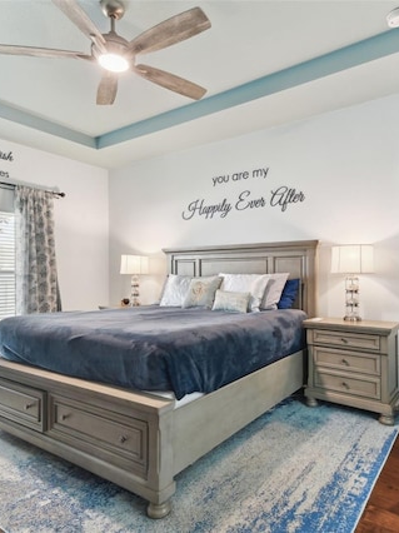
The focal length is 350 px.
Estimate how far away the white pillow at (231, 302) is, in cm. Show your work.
Edge pixels: (213, 300), (249, 304)
True size: about 32.9 cm
Apparent size = sqrt((249 - 213)^2 + (304 - 300)^2) = 36 px
Distance from the camera = focal length * true size / apparent size = 350 * 32.9 / 36 = 319.9 cm
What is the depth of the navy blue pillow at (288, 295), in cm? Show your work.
Edge pixels: (294, 278), (286, 309)
True size: about 31.5 cm
Apparent size = sqrt((294 - 286)^2 + (309 - 278)^2) = 32 px
Distance from the camera = focal length * true size / apparent size = 350 * 31.5 / 32 = 344.5 cm
